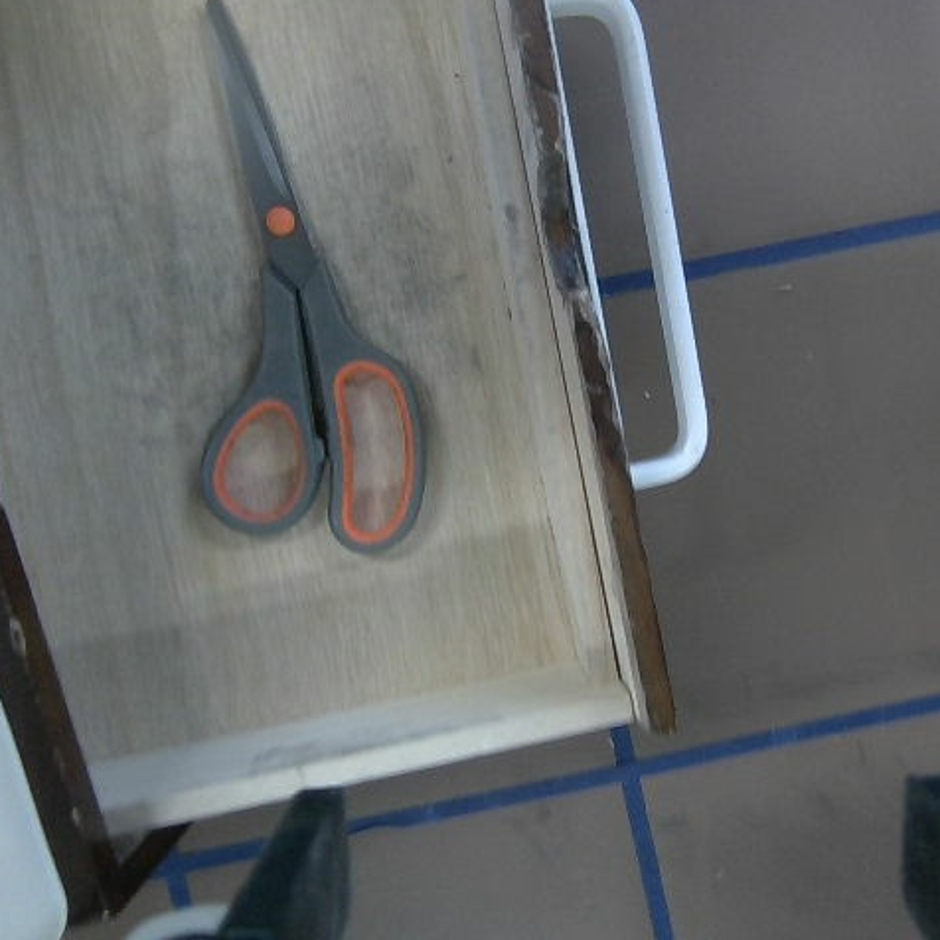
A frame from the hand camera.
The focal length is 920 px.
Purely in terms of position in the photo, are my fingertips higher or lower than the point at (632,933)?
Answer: higher
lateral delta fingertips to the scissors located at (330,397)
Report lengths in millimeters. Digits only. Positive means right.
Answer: -90
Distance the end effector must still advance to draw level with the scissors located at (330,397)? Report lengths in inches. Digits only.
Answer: 6.5
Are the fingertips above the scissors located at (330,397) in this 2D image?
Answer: no
